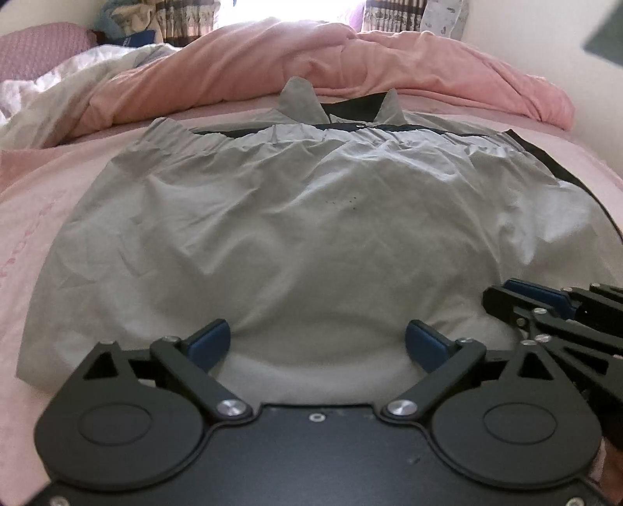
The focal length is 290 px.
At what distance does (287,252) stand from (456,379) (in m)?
0.125

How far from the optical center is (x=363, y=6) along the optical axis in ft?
5.344

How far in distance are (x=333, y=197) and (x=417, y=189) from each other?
0.058 meters

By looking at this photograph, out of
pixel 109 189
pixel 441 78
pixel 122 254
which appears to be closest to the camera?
pixel 122 254

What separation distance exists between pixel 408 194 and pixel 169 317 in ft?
0.548

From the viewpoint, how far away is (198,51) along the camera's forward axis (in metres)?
0.398

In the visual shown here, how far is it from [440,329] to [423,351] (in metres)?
0.038

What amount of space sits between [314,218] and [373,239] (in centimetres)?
4.0

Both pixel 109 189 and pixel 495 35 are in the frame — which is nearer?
pixel 109 189

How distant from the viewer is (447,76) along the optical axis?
0.568 meters

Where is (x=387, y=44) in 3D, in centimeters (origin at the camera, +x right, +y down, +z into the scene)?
(16.8, -53.9, 58.9)

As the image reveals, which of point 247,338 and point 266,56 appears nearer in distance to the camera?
point 247,338

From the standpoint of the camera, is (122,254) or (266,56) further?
(266,56)

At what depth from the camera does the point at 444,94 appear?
1.861 feet

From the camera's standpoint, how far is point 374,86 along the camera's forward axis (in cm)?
52.7

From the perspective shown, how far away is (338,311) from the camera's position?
0.489 feet

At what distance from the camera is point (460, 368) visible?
0.074m

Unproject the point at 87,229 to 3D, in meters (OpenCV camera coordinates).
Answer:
(-0.170, -0.016, 0.156)

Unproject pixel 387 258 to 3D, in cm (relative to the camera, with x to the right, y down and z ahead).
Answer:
(3.9, 0.4, 16.7)

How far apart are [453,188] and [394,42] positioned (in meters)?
0.662

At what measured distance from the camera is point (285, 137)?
25.8 centimetres

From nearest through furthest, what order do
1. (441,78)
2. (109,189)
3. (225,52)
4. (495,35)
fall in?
(109,189), (225,52), (441,78), (495,35)

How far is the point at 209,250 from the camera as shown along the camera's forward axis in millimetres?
171
